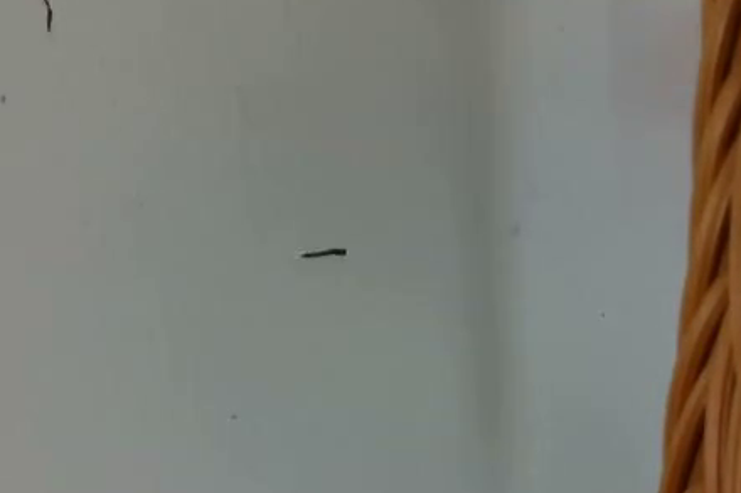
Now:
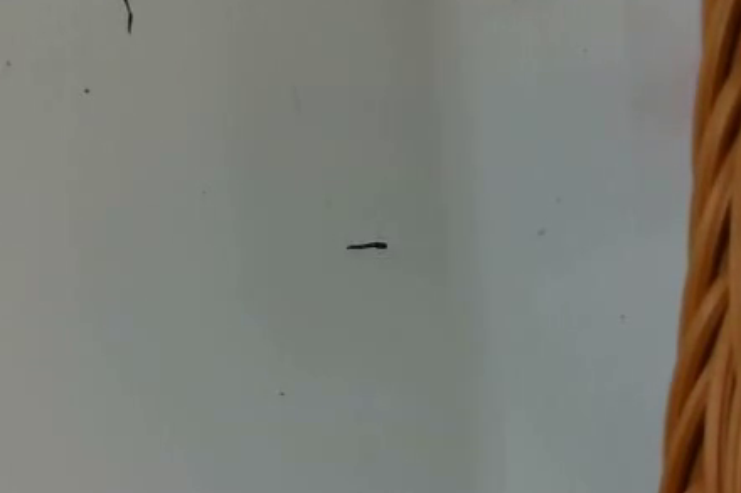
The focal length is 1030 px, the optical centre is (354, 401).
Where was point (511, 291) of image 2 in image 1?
[480, 293]
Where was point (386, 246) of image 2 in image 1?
[345, 252]
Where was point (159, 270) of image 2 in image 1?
[95, 293]
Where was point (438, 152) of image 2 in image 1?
[399, 147]
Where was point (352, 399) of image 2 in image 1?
[312, 418]
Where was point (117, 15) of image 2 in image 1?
[35, 18]
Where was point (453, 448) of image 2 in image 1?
[422, 462]
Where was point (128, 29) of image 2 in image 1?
[48, 32]
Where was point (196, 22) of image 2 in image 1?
[124, 19]
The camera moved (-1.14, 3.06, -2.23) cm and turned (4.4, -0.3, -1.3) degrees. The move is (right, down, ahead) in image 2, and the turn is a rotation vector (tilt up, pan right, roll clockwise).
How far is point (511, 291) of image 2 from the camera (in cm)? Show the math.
Match in image 1: (480, 293)
Lens distortion: small
Corrected for the turn = (480, 293) rotated by (-4.4, 0.3, 1.3) degrees = (486, 375)
Disparity in y = 375 − 291 = 84 px
Pixels from centre = 375 − 401 = -26 px
Depth = (focal length × move down − pixels from centre × move ahead) / disparity = (1030 × 3.06 − (-26) × (-2.23)) / 84 = (3151.8 − 57.98) / 84 = 3093.82 / 84 = 36.8 cm
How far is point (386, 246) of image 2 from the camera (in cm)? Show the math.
Match in image 1: (345, 252)
Lens distortion: small
Corrected for the turn = (345, 252) rotated by (-4.4, 0.3, 1.3) degrees = (353, 332)
Disparity in y = 332 − 246 = 86 px
Pixels from centre = 332 − 401 = -69 px
Depth = (focal length × move down − pixels from centre × move ahead) / disparity = (1030 × 3.06 − (-69) × (-2.23)) / 86 = (3151.8 − 153.87) / 86 = 2997.93 / 86 = 34.9 cm
